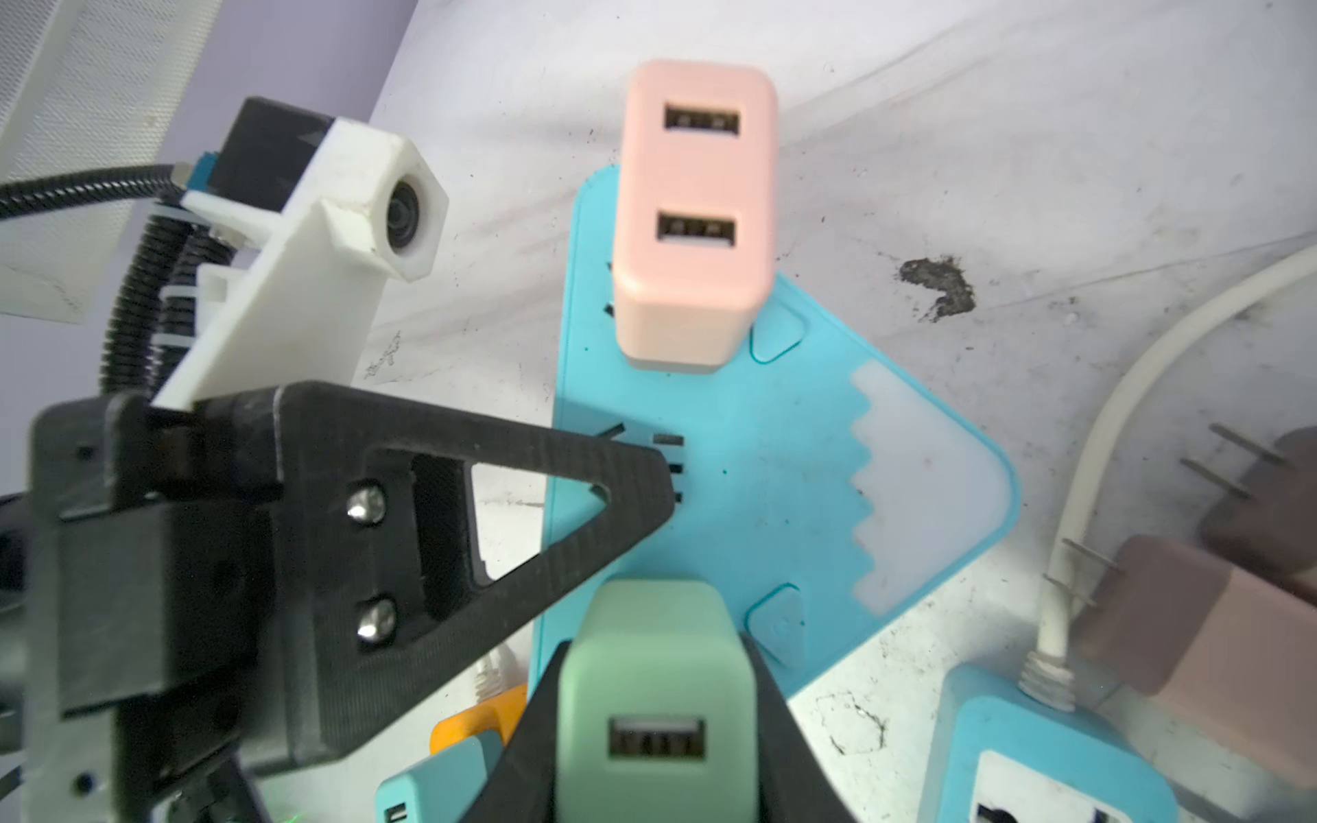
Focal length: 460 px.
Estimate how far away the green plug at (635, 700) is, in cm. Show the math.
True span ~ 2.5 cm
Endpoints: (558, 700), (756, 700)
Span in the image = 756 - 558 = 198 px
Distance = focal length * true span / span in the image = 460 * 2.5 / 198 = 5.8 cm
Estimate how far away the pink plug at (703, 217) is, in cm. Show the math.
True span ~ 2.5 cm
Endpoints: (616, 210), (775, 223)
Span in the image = sqrt((775 - 616)**2 + (223 - 210)**2) = 160 px
Distance = focal length * true span / span in the image = 460 * 2.5 / 160 = 7.2 cm
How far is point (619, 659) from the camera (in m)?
0.06
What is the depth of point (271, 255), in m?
0.11
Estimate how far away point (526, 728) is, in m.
0.07
